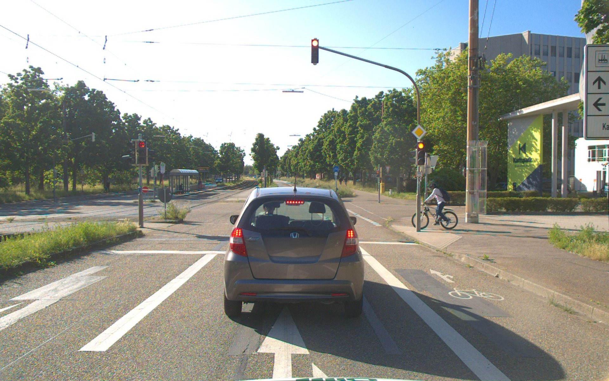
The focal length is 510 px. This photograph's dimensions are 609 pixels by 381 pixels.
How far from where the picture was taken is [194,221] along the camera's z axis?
2271 centimetres

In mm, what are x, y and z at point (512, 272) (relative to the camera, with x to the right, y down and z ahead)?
(3625, 1451, 9141)

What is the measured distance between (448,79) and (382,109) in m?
13.0

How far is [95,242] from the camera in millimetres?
12710

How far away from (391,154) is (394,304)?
4609cm

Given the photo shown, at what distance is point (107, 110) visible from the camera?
7983cm

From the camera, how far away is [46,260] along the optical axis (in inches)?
388

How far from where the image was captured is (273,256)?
561 cm

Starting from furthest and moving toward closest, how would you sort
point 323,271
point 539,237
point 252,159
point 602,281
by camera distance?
point 252,159
point 539,237
point 602,281
point 323,271

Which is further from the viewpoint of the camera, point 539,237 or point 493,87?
point 493,87

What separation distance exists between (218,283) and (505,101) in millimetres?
49945

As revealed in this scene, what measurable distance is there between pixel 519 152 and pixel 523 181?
280 cm

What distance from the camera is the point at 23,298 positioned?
7.00 meters

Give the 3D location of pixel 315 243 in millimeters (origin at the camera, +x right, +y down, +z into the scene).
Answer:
(71, 591, 5728)

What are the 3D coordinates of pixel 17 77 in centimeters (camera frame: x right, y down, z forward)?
(-3097, -1105, 5425)

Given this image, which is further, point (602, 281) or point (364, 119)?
point (364, 119)

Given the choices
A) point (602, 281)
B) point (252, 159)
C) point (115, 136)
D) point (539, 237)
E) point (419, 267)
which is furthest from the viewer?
point (115, 136)

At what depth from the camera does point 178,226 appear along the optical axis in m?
19.9

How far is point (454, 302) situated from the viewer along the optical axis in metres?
7.19

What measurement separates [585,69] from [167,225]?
15578 mm

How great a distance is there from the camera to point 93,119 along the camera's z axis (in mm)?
65196

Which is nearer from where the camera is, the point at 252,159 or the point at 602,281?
the point at 602,281

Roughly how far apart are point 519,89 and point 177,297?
52121 mm
